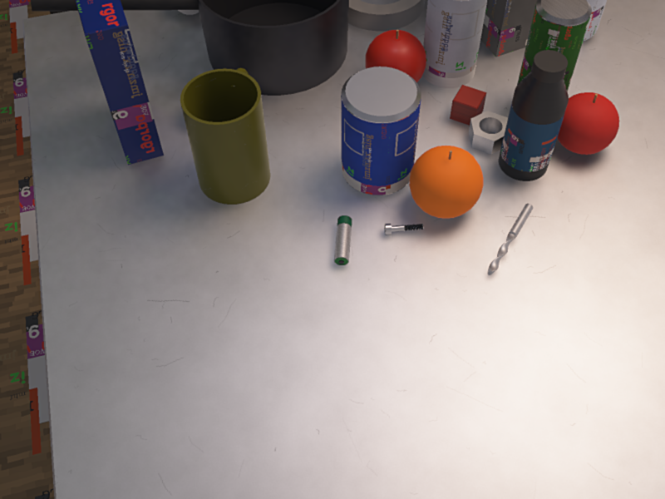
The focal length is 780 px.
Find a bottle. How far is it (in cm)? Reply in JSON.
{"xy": [534, 118], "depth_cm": 72.4}
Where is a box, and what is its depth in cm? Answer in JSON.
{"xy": [120, 77], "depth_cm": 72.5}
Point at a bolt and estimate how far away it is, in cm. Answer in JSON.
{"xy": [401, 228], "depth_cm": 75.0}
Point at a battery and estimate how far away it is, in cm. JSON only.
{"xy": [342, 240], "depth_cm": 73.4}
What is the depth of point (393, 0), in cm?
97.1
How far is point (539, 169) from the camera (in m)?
0.782
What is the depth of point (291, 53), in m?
0.826
